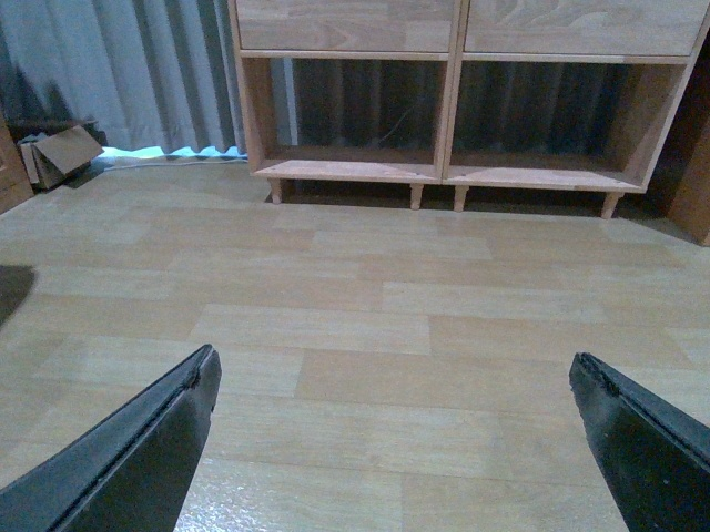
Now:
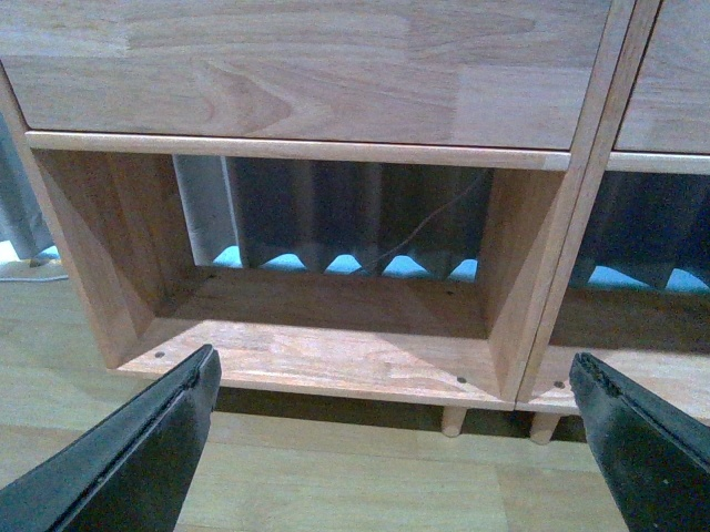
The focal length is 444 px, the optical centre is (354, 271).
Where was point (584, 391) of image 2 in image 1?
on the gripper
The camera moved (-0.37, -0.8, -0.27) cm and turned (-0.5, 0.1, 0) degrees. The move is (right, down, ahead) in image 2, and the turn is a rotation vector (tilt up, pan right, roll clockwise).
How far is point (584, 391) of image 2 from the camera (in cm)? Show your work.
Same point in image 1: it moves with the camera, so can't triangulate
Depth by eye ≈ 9.7 cm
